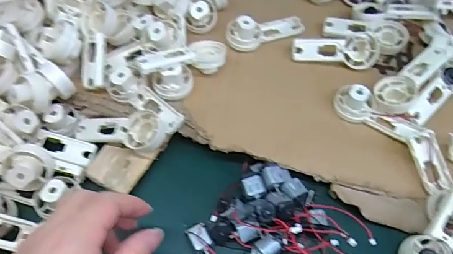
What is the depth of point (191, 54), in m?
0.378
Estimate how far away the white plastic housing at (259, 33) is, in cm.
43.3
